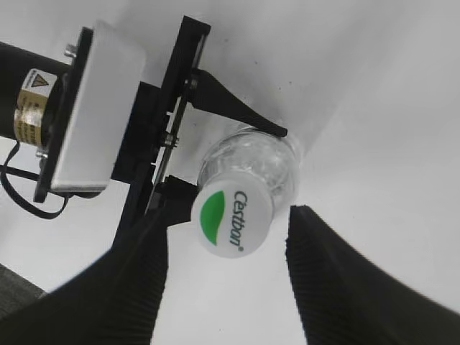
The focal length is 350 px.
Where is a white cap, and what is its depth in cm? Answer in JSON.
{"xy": [232, 211], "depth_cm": 13.2}
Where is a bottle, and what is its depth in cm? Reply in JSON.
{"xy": [248, 180], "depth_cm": 13.4}
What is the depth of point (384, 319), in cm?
6.1
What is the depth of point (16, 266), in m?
0.36
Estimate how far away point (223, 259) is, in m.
0.32
